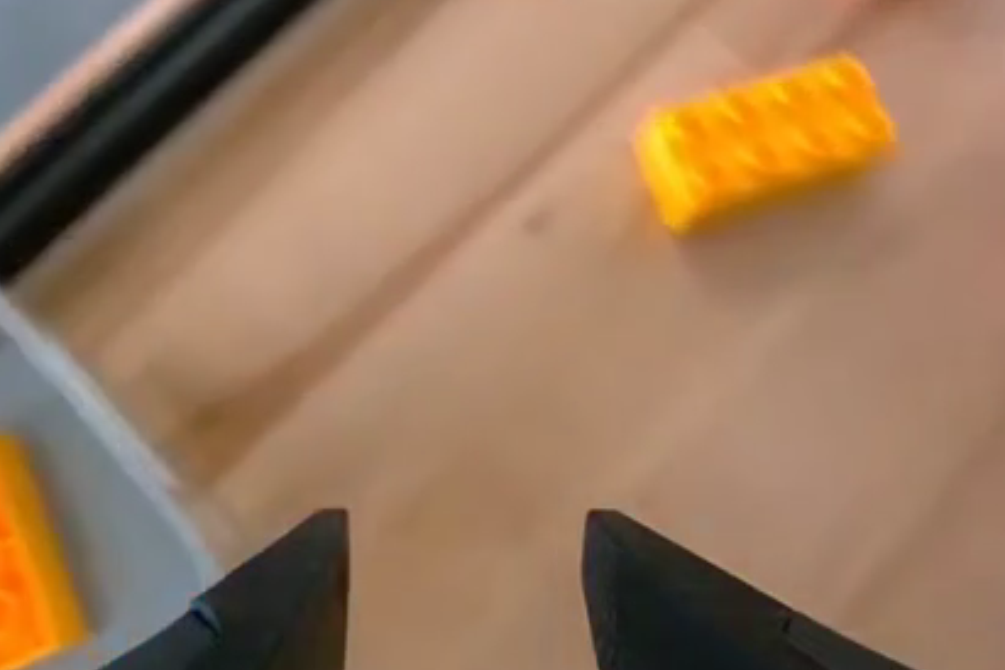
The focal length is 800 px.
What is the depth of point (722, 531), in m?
0.229
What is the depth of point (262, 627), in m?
0.071
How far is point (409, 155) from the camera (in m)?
0.257
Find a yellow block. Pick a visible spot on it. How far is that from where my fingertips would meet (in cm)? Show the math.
Where the fingertips would meet: at (480, 551), depth ≈ 11.0 cm
Yellow block: at (764, 135), depth ≈ 22.8 cm
Forward = object depth − fingertip depth = 22.8 − 11.0 = 11.8 cm
Right of the fingertips ≈ 9.4 cm
Down from the fingertips ≈ -10.0 cm
Total distance = √(forward² + right² + down²) = √(11.8² + 9.4² + (-10.0)²) = 18.1 cm
